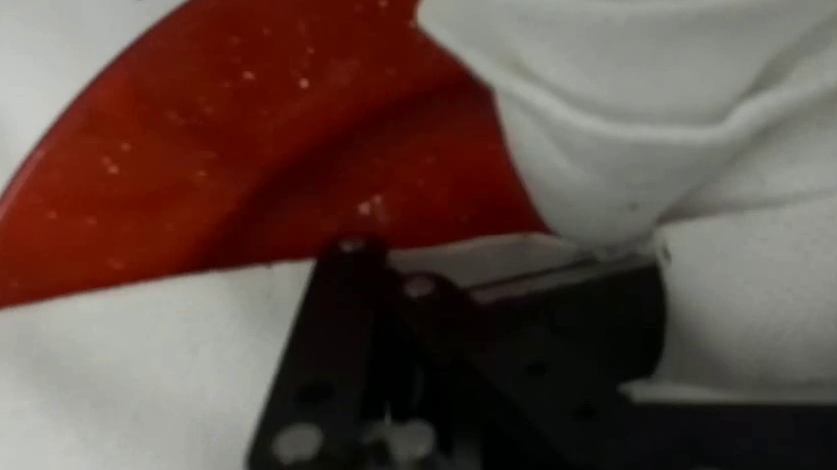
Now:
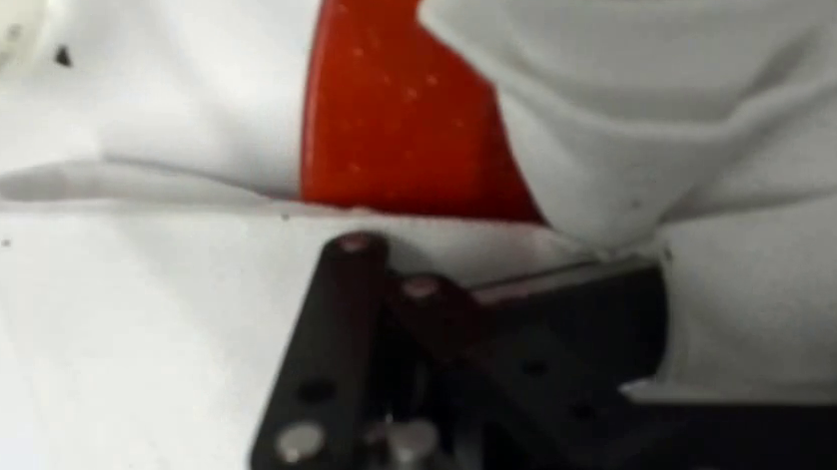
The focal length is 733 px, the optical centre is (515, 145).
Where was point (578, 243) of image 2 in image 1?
moved
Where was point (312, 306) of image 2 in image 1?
on the gripper
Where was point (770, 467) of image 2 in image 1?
on the gripper
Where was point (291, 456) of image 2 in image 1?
on the gripper
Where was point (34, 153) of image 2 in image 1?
out of view
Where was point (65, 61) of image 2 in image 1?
out of view
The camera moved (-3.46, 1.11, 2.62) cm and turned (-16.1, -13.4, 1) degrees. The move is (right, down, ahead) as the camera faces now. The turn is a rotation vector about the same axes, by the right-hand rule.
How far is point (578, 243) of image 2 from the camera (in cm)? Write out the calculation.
Same point in image 1: it moved, so can't triangulate
Estimated depth ≈ 14.0 cm
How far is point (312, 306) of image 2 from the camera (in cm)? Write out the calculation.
Same point in image 1: it moves with the camera, so can't triangulate
Estimated depth ≈ 11.5 cm
